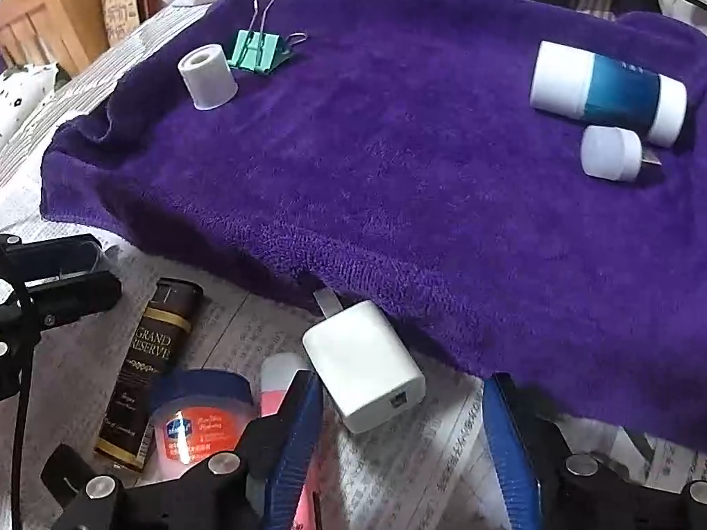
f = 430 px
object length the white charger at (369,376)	0.03 metres
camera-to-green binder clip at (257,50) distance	0.23 metres
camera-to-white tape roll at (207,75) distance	0.20 metres
